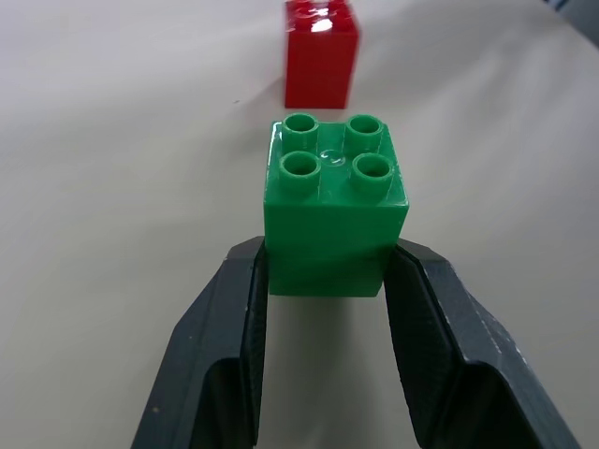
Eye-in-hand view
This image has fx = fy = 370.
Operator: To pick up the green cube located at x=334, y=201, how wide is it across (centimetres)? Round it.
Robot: 3cm
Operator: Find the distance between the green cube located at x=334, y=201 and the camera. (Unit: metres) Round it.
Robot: 0.08m
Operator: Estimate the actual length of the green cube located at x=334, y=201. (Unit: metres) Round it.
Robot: 0.05m
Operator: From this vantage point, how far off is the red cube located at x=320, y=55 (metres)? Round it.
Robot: 0.16m
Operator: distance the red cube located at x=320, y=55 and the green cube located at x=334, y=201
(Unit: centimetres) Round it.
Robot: 10cm
